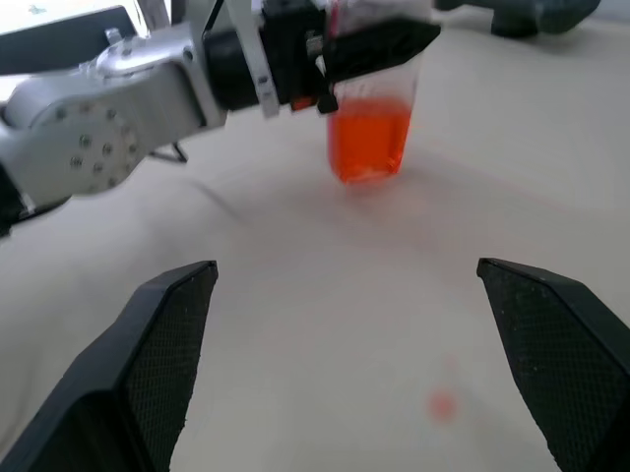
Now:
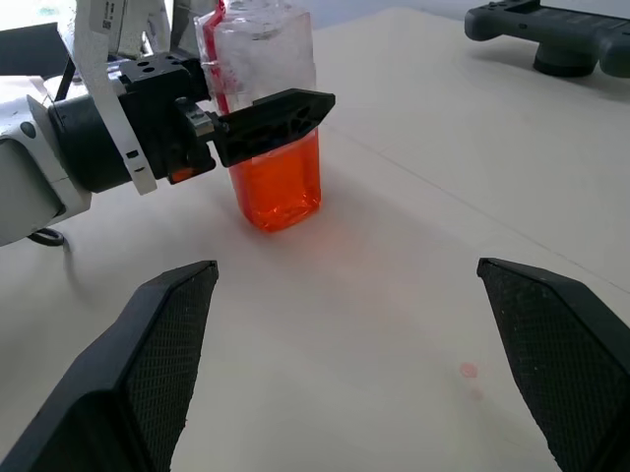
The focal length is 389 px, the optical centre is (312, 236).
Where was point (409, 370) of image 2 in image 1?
[378, 235]
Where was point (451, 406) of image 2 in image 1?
[404, 249]
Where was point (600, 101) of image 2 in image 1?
[539, 56]
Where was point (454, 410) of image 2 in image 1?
[405, 251]
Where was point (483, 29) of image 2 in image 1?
[446, 0]
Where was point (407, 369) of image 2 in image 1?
[377, 235]
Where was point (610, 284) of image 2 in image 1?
[520, 178]
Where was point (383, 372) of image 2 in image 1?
[361, 238]
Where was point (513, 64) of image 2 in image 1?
[473, 29]
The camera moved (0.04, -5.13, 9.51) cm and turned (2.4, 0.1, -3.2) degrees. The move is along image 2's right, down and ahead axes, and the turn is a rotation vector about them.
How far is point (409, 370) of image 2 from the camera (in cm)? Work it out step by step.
Match in image 1: (378, 235)
Lens distortion: small
Corrected for the turn = (378, 235) rotated by (-2.4, -0.1, 3.2) degrees = (377, 255)
Disparity in y = 255 − 370 = -115 px
Pixels from centre = 255 − 236 = 19 px
Depth = (focal length × move down − pixels from centre × move ahead) / disparity = (389 × (-5.13) − 19 × 9.51) / (-115) = (-1995.57 − 180.69) / (-115) = -2176.26 / (-115) = 18.9 cm
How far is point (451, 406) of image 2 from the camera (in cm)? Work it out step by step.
Match in image 1: (404, 249)
Lens distortion: small
Corrected for the turn = (404, 249) rotated by (-2.4, -0.1, 3.2) degrees = (402, 270)
Disparity in y = 270 − 406 = -136 px
Pixels from centre = 270 − 236 = 34 px
Depth = (focal length × move down − pixels from centre × move ahead) / disparity = (389 × (-5.13) − 34 × 9.51) / (-136) = (-1995.57 − 323.34) / (-136) = -2318.91 / (-136) = 17.1 cm
